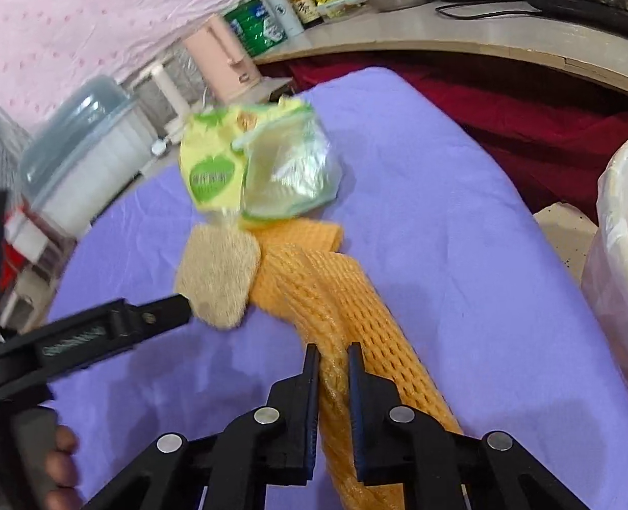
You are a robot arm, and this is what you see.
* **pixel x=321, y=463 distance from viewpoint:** 127 millimeters.
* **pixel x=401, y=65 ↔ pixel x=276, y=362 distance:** 550 millimeters.
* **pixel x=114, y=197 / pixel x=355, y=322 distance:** 801 millimeters.
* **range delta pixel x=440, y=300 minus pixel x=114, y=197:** -539 millimeters.
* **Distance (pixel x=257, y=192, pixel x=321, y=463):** 173 millimeters.
